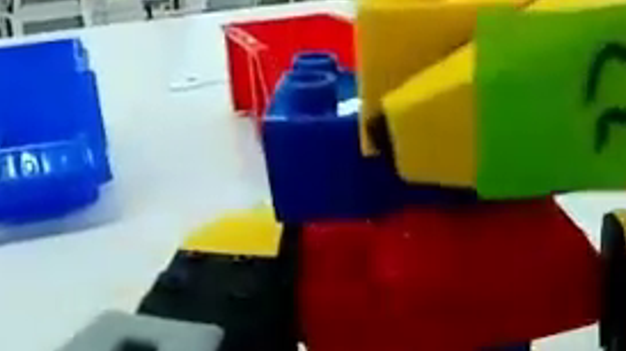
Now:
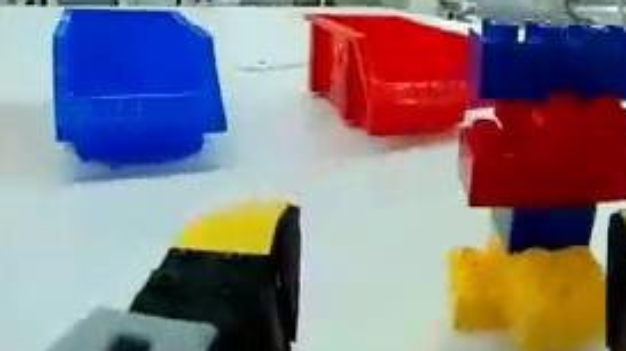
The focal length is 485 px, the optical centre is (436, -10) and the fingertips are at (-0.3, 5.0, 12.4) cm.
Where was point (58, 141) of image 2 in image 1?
out of view
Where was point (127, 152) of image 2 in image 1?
[20, 211]
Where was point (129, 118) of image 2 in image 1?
[13, 174]
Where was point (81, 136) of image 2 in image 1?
out of view
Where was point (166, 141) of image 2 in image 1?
[55, 196]
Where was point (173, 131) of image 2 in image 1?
[60, 185]
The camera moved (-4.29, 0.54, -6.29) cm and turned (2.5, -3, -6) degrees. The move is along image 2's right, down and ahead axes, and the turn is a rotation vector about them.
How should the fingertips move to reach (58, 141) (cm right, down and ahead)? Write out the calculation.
Same point in image 1: out of view, so can't triangulate
Depth ≈ 20.7 cm
Right of the camera ≈ -21.9 cm
Down from the camera ≈ 8.7 cm
Offset = (right, down, depth) − fingertips = (-21.9, 8.7, 20.7) − (-0.3, 5.0, 12.4) = (-21.6, 3.7, 8.3) cm
Is that point where the fingertips would close? no
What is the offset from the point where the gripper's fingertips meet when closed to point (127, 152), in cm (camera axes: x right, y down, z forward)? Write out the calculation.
Same point in image 1: (20, 211)
Lens distortion: too large to triangulate
Depth ≈ 24.7 cm
Right of the camera ≈ -19.4 cm
Down from the camera ≈ 10.2 cm
Offset = (right, down, depth) − fingertips = (-19.4, 10.2, 24.7) − (-0.3, 5.0, 12.4) = (-19.1, 5.2, 12.3) cm
Is that point where the fingertips would close? no
